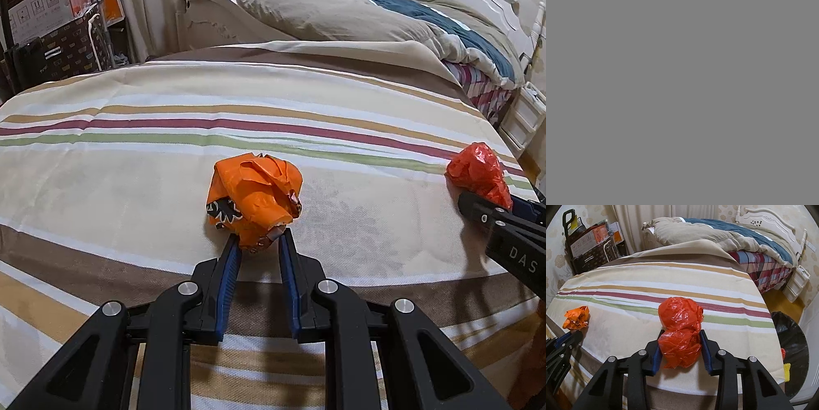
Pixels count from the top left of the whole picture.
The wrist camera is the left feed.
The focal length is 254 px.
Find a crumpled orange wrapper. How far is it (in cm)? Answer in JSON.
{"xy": [254, 199], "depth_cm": 9.5}
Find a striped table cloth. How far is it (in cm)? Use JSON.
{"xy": [132, 148], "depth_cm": 17.7}
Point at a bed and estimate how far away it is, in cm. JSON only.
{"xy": [380, 12], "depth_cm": 36.3}
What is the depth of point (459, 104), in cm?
25.2
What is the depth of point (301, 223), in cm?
14.1
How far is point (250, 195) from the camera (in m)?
0.10
